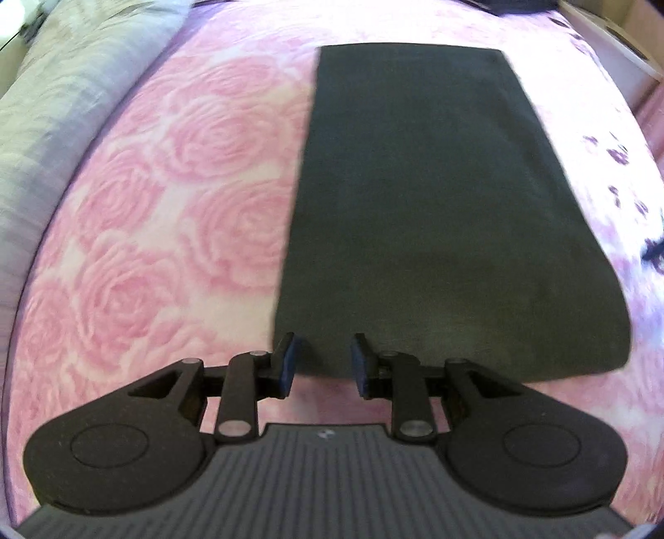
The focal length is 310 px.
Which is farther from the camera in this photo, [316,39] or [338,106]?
[316,39]

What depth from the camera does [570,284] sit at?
0.174 m

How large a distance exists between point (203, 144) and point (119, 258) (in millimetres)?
140

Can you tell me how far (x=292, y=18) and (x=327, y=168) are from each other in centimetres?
36.7

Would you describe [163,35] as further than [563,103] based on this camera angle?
Yes

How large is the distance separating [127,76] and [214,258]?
337 millimetres

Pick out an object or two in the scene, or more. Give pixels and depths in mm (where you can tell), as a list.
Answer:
- grey quilted blanket (62,91)
- pink rose-patterned bedspread (174,199): 257 mm
- folded dark garment (436,199): 211 mm

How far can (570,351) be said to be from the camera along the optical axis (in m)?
0.160

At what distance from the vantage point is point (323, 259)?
213 millimetres

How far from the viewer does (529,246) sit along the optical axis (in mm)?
187

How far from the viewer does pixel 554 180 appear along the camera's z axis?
8.26 inches

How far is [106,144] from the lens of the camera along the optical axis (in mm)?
300

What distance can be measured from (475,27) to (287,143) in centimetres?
40.2

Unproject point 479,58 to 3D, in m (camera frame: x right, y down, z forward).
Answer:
(0.194, -0.267, 0.290)

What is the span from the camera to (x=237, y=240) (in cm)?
23.6

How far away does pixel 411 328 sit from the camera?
17.8 cm

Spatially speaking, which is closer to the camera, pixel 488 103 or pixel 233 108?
pixel 488 103

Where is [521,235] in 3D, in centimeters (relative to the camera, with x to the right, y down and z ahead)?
(14.1, -2.4, 19.1)
